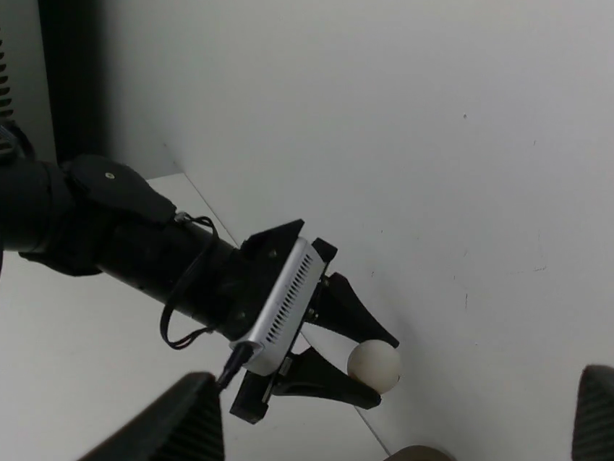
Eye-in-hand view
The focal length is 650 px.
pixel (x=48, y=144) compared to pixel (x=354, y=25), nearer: pixel (x=354, y=25)
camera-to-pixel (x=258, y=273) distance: 16 in
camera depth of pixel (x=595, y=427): 4 in
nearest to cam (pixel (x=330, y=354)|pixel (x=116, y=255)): pixel (x=116, y=255)
